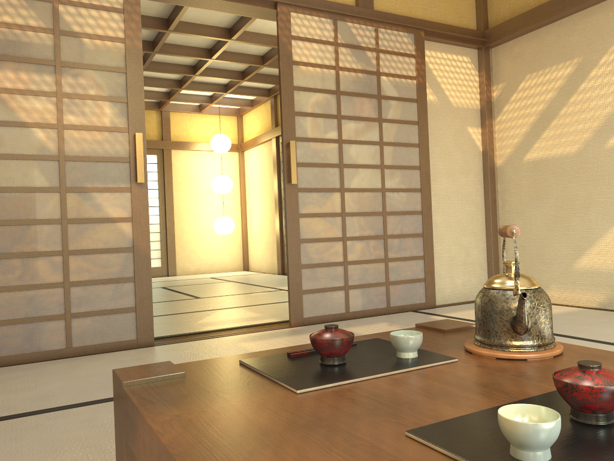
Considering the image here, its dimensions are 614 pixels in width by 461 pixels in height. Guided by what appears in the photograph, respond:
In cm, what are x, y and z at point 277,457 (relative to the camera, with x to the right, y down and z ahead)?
(-4, 30, 71)

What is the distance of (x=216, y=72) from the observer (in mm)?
7532

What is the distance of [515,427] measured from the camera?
641 millimetres

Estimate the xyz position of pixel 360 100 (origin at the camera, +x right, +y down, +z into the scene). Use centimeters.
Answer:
(41, -98, 403)

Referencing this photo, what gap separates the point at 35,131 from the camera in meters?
2.98

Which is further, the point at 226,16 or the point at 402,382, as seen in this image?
the point at 226,16

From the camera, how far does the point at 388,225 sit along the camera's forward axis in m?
4.12

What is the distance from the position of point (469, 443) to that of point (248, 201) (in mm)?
9251

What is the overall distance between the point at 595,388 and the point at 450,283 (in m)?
3.91

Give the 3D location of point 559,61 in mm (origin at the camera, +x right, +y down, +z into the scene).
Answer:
(1983, -1324, 4172)

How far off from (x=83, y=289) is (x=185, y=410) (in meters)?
2.42

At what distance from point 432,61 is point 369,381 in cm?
399

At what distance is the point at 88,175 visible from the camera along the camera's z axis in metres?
3.10

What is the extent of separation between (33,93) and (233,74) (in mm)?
4922

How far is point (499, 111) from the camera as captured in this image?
4.71 m

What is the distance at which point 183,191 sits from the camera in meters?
9.45

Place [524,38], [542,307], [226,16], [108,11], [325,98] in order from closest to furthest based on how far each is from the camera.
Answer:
[542,307] < [108,11] < [325,98] < [524,38] < [226,16]

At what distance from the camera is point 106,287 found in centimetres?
313

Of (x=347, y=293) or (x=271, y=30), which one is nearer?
(x=347, y=293)

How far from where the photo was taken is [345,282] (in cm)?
392

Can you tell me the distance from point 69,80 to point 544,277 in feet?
12.4

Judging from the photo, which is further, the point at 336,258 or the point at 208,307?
the point at 208,307

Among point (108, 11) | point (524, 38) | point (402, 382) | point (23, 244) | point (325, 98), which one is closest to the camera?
point (402, 382)
